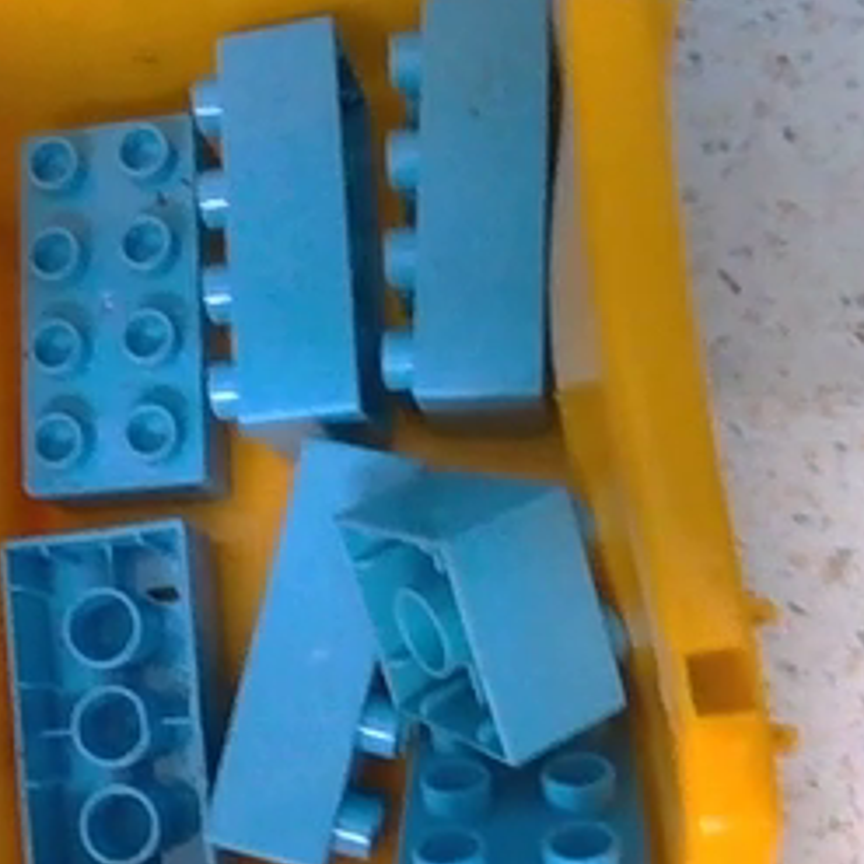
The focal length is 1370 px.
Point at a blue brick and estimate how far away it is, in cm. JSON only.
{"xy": [110, 610], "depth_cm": 22.5}
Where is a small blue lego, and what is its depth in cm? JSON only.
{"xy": [473, 75], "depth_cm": 20.4}
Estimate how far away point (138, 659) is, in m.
0.222
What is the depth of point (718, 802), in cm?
14.8
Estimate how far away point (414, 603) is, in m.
0.190
